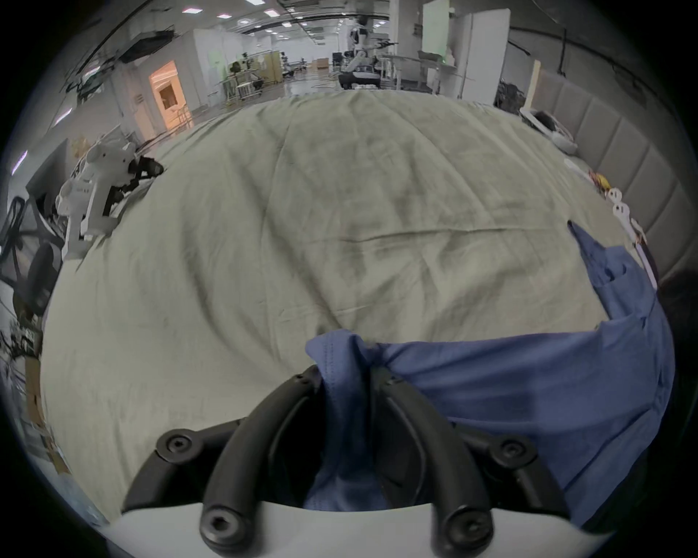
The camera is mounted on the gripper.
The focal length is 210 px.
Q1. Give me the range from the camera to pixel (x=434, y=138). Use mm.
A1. 256 mm

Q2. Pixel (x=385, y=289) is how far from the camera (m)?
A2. 0.127 m

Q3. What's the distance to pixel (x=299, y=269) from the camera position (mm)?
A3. 137 mm

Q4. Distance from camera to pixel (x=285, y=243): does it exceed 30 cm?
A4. nope

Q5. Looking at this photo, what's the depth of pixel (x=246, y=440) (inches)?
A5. 1.8 in

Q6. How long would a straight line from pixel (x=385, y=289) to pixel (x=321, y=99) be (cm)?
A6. 60.1 cm

